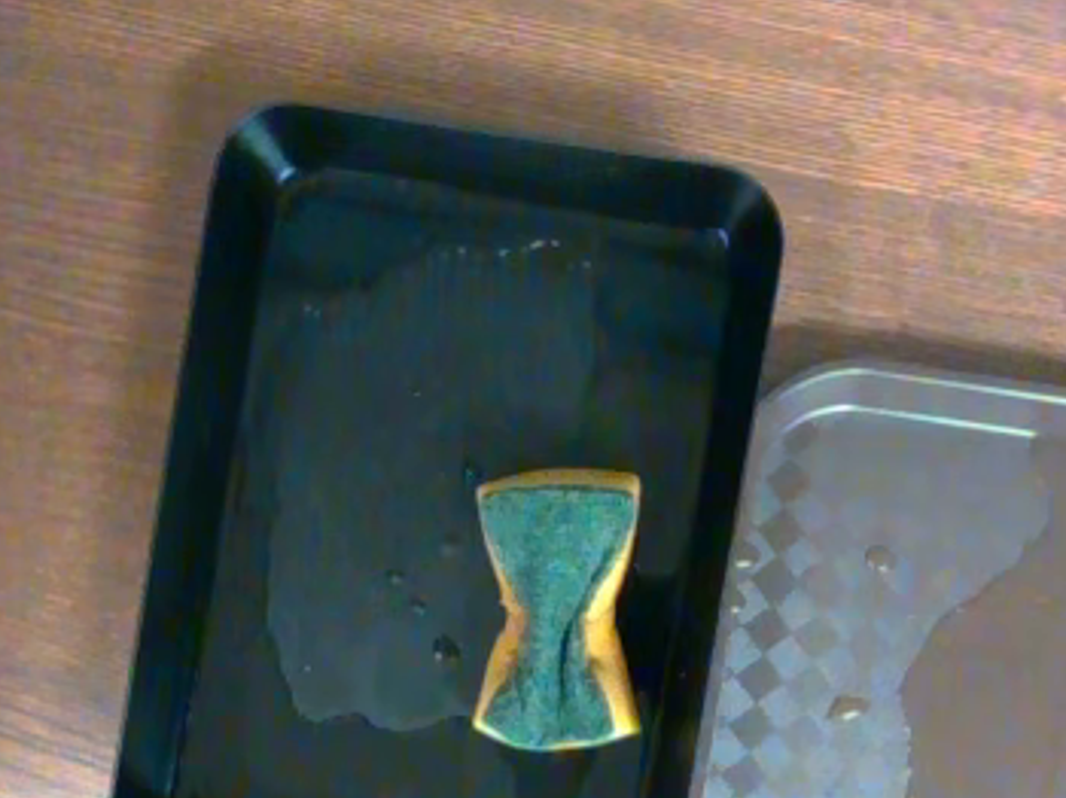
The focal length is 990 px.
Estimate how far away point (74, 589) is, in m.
0.367
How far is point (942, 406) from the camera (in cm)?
35.1
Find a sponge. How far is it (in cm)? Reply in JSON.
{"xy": [555, 607], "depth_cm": 33.0}
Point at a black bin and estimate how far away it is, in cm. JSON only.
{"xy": [199, 598], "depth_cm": 35.7}
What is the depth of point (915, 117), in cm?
35.5
